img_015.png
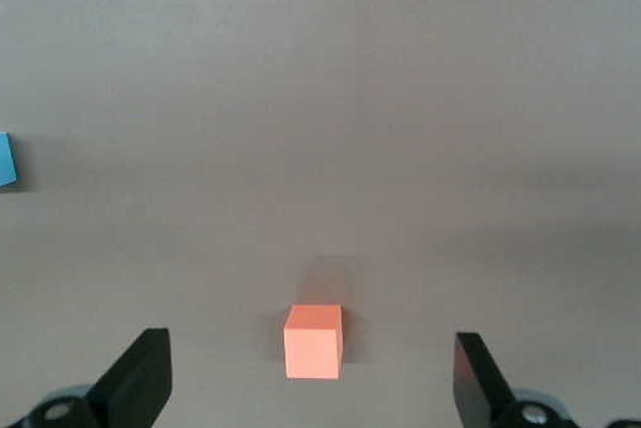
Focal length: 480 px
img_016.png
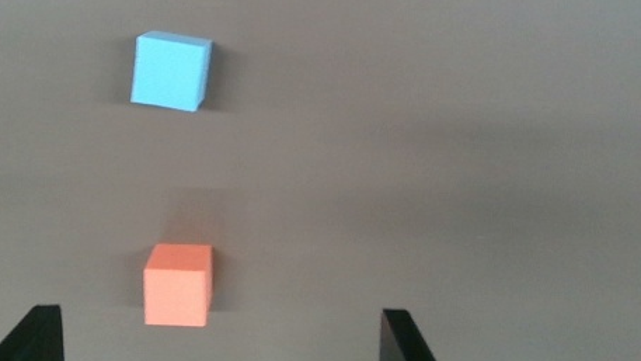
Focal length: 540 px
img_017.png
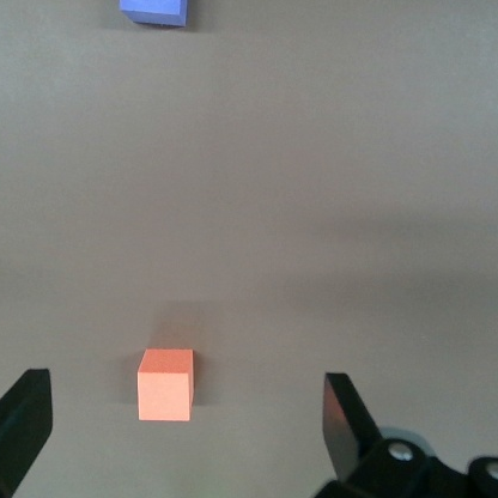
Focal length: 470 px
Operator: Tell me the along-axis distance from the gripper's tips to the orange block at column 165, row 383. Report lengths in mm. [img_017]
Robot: 359 mm.
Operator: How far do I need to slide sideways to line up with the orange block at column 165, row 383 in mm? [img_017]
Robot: 52 mm left.
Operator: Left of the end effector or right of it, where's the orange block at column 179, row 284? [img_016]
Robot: Left.
